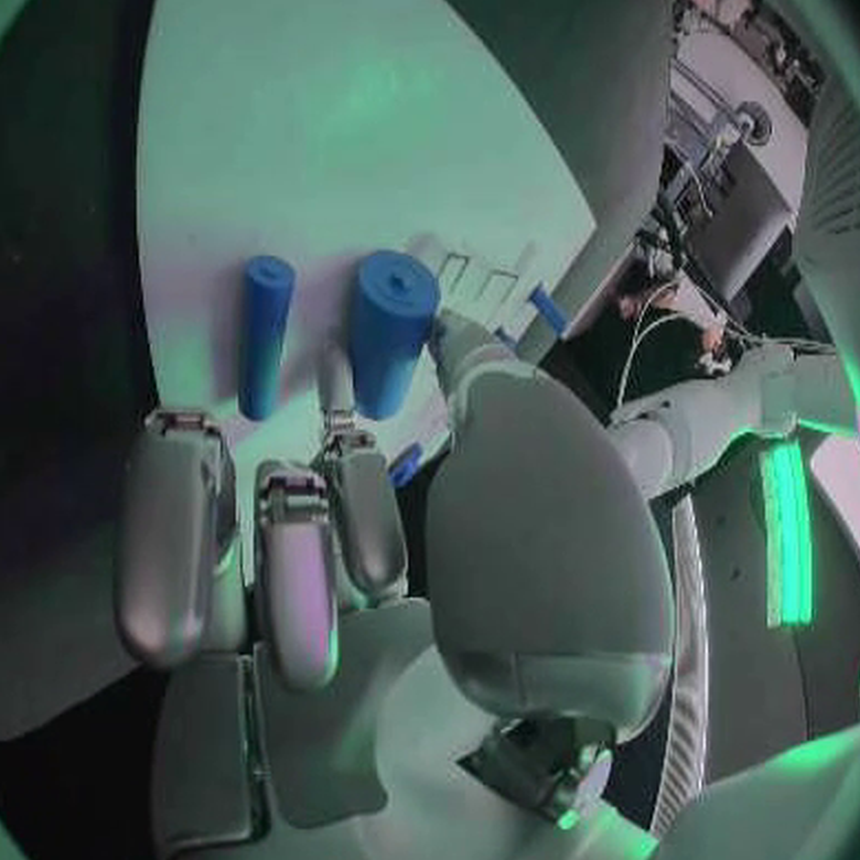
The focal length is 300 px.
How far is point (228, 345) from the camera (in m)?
0.090
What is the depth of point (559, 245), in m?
0.231
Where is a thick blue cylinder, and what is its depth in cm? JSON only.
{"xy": [393, 334], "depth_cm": 10.5}
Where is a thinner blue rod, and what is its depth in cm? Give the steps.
Location: (265, 334)
Edge pixels: (258, 420), (271, 255)
Apparent span = sqrt((271 - 258)^2 + (420 - 255)^2) = 166 px
Real span ≈ 5.0 cm
Distance = focal length * real span / apparent span = 300 * 5.0 / 166 = 9.0 cm
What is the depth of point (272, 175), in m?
0.064
